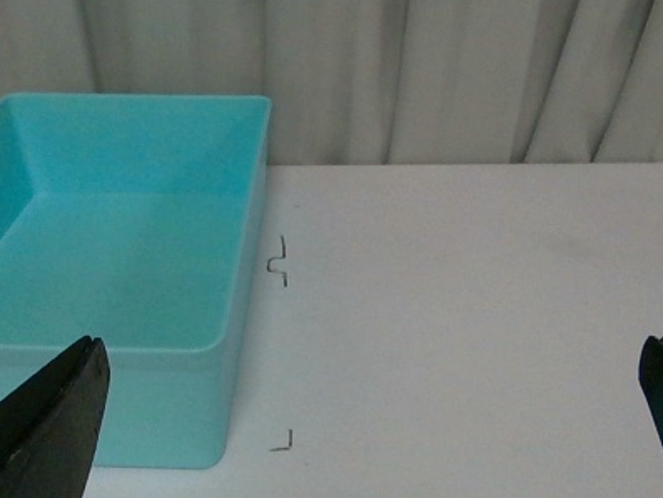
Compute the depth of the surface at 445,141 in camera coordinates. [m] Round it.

0.64

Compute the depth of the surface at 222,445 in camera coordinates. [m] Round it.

0.39

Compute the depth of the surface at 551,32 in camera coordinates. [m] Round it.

0.60

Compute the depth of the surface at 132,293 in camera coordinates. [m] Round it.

0.50

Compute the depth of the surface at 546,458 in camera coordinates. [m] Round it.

0.40

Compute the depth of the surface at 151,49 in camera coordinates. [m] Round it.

0.57

